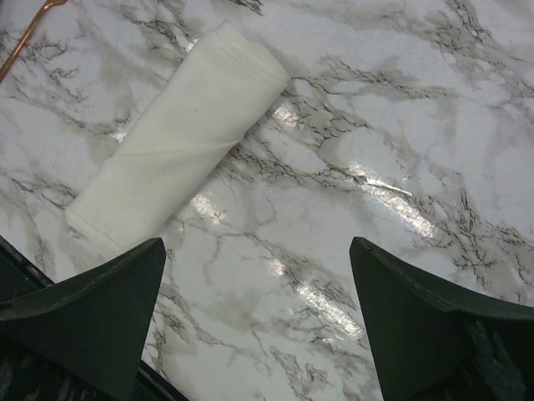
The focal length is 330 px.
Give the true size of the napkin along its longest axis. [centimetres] 25.5 cm
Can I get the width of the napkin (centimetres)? 8.4 cm
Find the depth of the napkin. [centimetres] 30.1 cm
